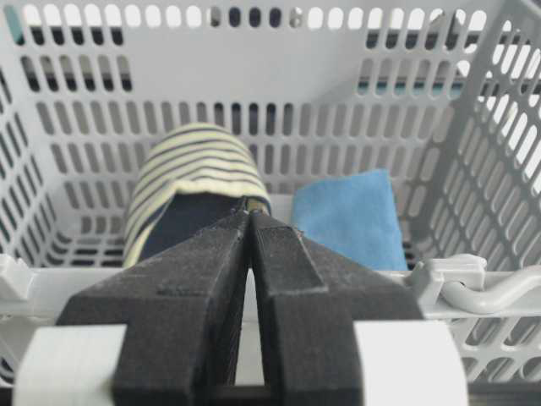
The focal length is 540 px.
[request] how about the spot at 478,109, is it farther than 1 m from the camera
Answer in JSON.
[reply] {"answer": false}
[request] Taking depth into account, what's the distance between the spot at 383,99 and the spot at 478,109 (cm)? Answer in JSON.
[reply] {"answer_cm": 7.8}
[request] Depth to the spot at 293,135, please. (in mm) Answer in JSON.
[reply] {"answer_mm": 493}
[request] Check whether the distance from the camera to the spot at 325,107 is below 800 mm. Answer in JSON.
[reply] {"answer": true}
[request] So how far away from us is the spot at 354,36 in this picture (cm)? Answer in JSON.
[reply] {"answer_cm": 42.5}
